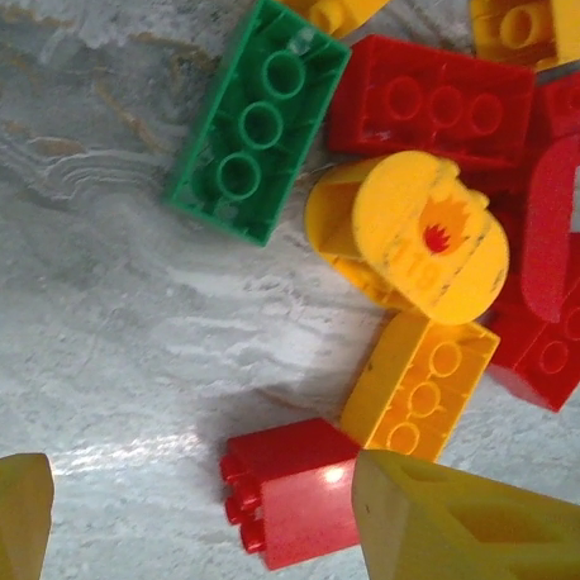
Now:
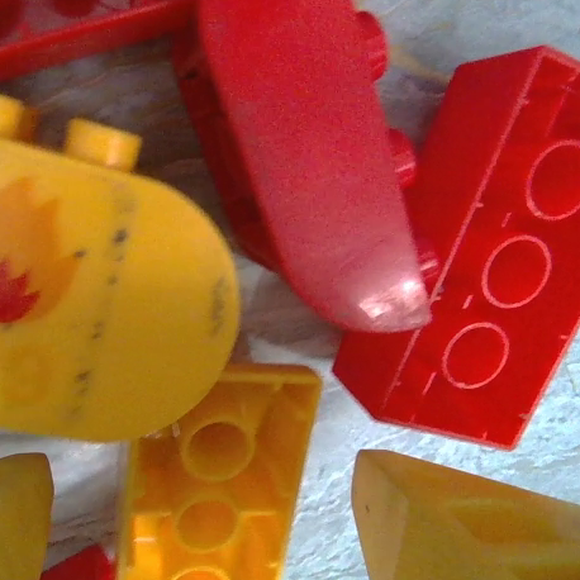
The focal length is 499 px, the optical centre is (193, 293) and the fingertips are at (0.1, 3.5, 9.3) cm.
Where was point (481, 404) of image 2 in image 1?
[550, 383]
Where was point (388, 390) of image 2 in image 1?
[518, 360]
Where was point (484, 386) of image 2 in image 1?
[553, 374]
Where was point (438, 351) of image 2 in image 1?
[540, 350]
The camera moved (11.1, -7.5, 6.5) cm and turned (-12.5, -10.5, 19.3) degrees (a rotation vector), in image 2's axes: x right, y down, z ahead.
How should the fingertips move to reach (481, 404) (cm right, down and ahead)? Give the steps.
In image 1: (550, 383)
Lens distortion: small
Corrected for the turn = (550, 383) rotated by (12.5, 10.5, -19.3) degrees = (708, 118)
Disparity in y = 118 − 404 = -286 px
Pixels from centre = 118 − 293 = -175 px
Depth = (focal length × move down − pixels from centre × move ahead) / disparity = (499 × (-7.5) − (-175) × 6.5) / (-286) = (-3742.5 − (-1137.5)) / (-286) = -2605 / (-286) = 9.1 cm
Right of the camera = (x − centre x) × depth / focal length = (481 − 193) × 9.1 / 499 = 5.3 cm
Down from the camera = (y − centre y) × depth / focal length = (404 − 293) × 9.1 / 499 = 2.0 cm
From the fingertips = (right, down, depth) − fingertips = (5.3, 2.0, 9.1) − (0.1, 3.5, 9.3) = (5.2, -1.5, -0.2) cm
Between the fingers? no
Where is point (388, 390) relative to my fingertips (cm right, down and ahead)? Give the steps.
In image 1: (518, 360)
Lens distortion: small
Corrected for the turn = (518, 360) rotated by (12.5, 10.5, -19.3) degrees = (660, 106)
Disparity in y = 106 − 390 = -284 px
Pixels from centre = 106 − 293 = -187 px
Depth = (focal length × move down − pixels from centre × move ahead) / disparity = (499 × (-7.5) − (-187) × 6.5) / (-284) = (-3742.5 − (-1215.5)) / (-284) = -2527 / (-284) = 8.9 cm
Right of the camera = (x − centre x) × depth / focal length = (388 − 193) × 8.9 / 499 = 3.5 cm
Down from the camera = (y − centre y) × depth / focal length = (390 − 293) × 8.9 / 499 = 1.7 cm
From the fingertips = (right, down, depth) − fingertips = (3.5, 1.7, 8.9) − (0.1, 3.5, 9.3) = (3.4, -1.8, -0.4) cm
Between the fingers? maybe
